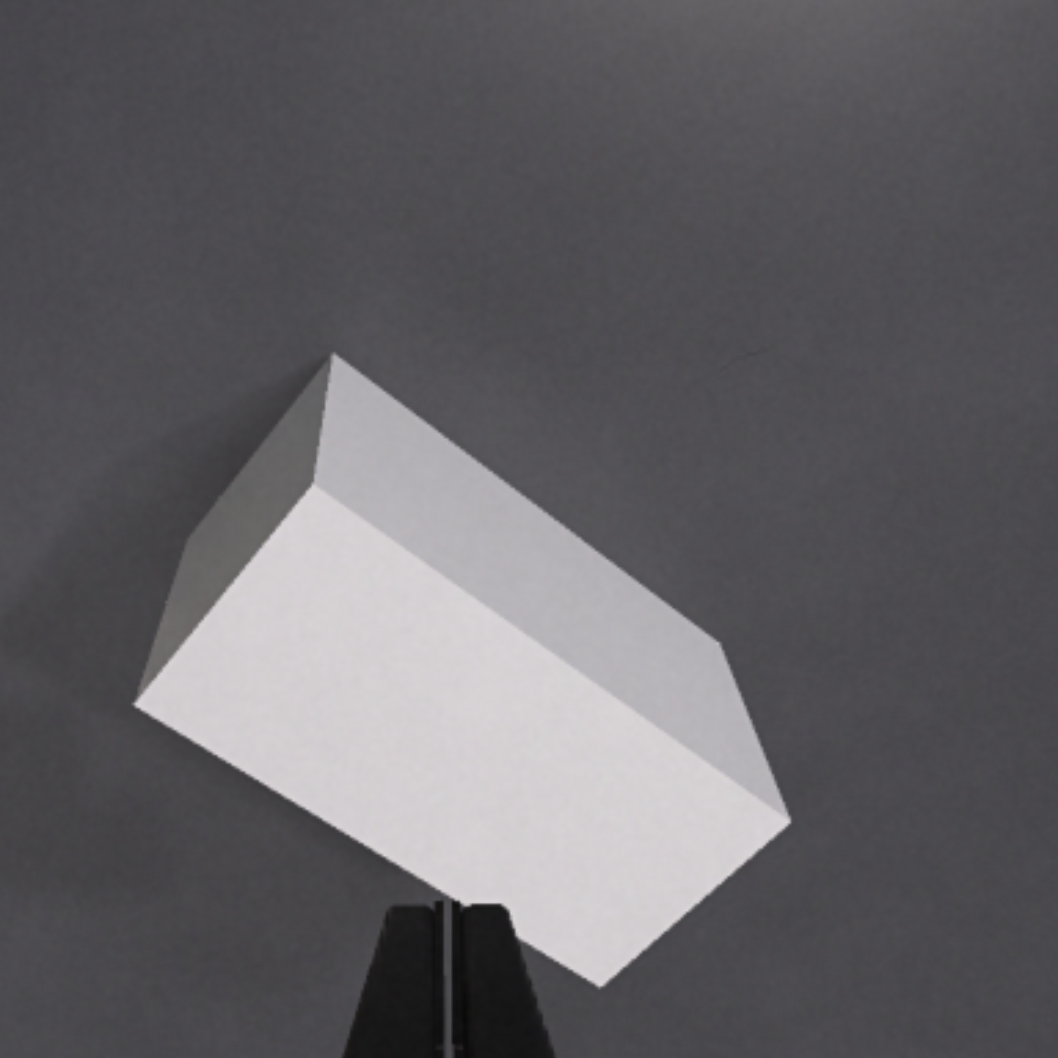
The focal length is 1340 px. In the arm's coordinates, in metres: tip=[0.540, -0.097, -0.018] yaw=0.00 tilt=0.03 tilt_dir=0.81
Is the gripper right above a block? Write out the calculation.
Block: pixel (458, 681)
Where the gripper would land: (439, 727)
Gap right in the image ≈ 0.003 m
Gap up in the image ≈ 0.007 m
Image right, in the arm's axes = (cos(yaw), sin(yaw)) = (cos(0.00), sin(0.00)) = (1.000, 0.000)
Image up, in the arm's axes = (-sin(yaw), cos(yaw)) = (0.000, 1.000)
Move = gap right × image right + gap up × image up = 0.003 × (1.000, 0.000) + 0.007 × (0.000, 1.000) = (0.003, 0.007) m
New position = tip + move = (0.540, -0.097) + (0.003, 0.007) = (0.543, -0.090) m
Length of the move = √(0.003² + 0.007²) = 0.008 m
Lined up (within 0.02 m)? 0.008 < 0.02, so yes
